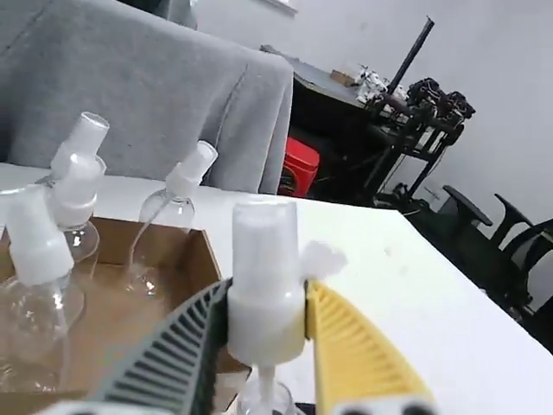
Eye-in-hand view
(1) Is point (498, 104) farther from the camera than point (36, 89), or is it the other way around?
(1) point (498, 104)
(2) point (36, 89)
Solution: (1) point (498, 104)
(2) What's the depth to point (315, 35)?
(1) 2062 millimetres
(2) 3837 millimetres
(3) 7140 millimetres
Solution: (1) 2062 millimetres
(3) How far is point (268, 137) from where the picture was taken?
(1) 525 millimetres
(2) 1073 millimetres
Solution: (1) 525 millimetres
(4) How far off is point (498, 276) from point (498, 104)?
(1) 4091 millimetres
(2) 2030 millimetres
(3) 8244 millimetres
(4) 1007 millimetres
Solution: (4) 1007 millimetres
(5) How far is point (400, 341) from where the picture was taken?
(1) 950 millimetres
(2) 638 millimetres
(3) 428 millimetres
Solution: (3) 428 millimetres
